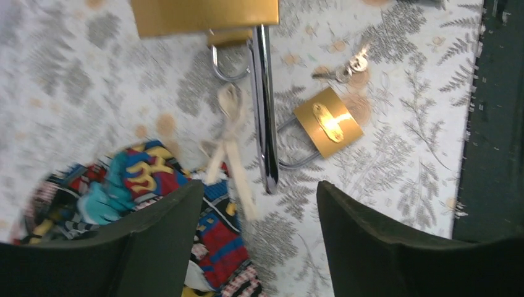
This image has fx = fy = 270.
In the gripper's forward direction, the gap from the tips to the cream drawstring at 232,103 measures 0.176 m.
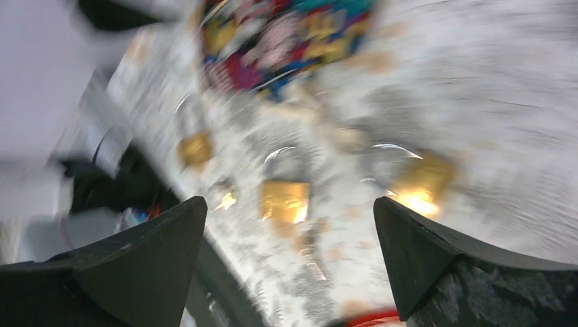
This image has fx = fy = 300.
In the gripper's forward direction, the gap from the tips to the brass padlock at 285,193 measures 0.139 m.
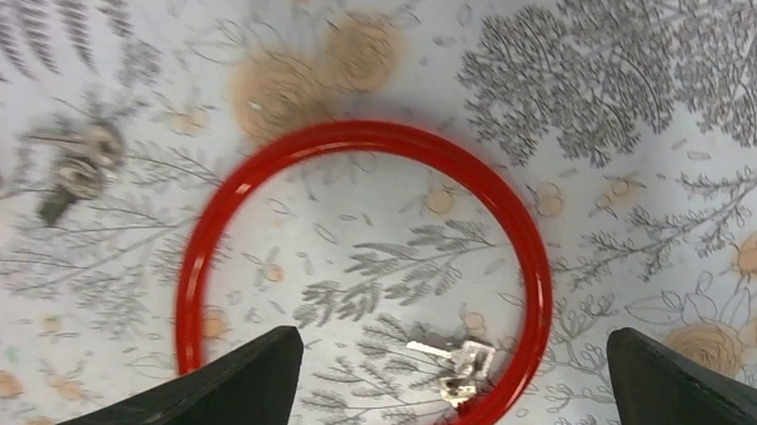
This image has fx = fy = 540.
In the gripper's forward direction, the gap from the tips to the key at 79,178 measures 0.112 m.
